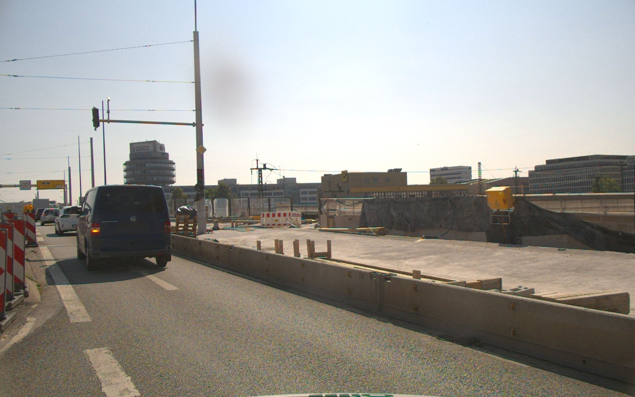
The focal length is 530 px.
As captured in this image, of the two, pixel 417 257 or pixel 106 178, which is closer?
pixel 417 257

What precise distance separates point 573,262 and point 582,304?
692 cm

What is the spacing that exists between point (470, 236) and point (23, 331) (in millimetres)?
15053

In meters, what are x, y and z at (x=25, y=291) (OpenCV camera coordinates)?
(-5.00, 1.55, 8.98)

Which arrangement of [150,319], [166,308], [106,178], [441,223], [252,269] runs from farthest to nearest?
1. [106,178]
2. [441,223]
3. [252,269]
4. [166,308]
5. [150,319]

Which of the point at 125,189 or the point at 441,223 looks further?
the point at 441,223

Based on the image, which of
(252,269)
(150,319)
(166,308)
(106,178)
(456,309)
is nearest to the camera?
(456,309)

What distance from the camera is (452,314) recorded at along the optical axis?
6220 millimetres

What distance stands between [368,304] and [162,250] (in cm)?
623

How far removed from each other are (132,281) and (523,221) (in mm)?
11785

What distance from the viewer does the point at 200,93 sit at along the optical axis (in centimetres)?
2771

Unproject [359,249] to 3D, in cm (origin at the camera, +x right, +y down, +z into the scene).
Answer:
(113, 162, 1667)

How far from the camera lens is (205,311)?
25.3 feet

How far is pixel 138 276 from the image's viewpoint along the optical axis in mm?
11672

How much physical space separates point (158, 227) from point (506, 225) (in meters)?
11.0

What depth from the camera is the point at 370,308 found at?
757 cm

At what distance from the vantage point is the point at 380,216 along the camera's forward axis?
76.1 feet

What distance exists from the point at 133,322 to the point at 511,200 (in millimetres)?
13066

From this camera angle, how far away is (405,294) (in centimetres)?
695

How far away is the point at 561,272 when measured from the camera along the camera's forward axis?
1090 cm

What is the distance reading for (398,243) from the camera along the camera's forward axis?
58.4 ft

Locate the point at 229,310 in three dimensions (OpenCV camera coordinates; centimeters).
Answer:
(-135, 158, 768)

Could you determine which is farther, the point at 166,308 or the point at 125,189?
the point at 125,189
